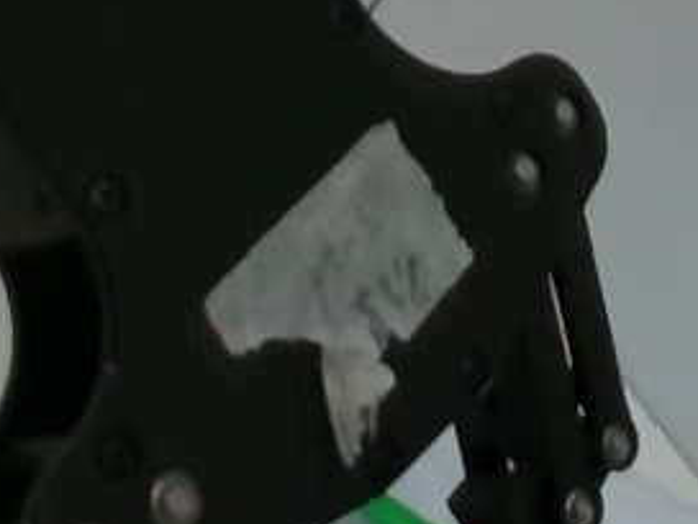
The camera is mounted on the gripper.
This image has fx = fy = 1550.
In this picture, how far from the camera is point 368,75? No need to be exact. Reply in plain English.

Roughly 15cm from the viewpoint.

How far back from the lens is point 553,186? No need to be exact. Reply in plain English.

Approximately 17cm.

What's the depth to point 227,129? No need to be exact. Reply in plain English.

Maybe 15cm.

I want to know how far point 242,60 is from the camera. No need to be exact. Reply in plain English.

Roughly 15cm from the viewpoint.

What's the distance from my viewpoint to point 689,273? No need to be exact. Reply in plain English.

53cm.

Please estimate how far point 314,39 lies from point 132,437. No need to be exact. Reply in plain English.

~4cm

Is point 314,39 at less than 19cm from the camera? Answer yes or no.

yes

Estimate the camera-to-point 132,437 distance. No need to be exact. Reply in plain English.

14cm or so.

